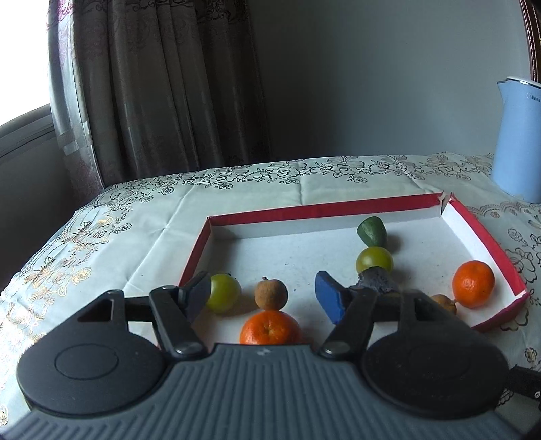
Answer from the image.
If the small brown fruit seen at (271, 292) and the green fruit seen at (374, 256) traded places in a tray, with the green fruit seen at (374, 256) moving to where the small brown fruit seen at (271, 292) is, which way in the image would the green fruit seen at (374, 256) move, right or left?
left
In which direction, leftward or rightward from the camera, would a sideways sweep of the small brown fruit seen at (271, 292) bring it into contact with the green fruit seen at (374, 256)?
rightward
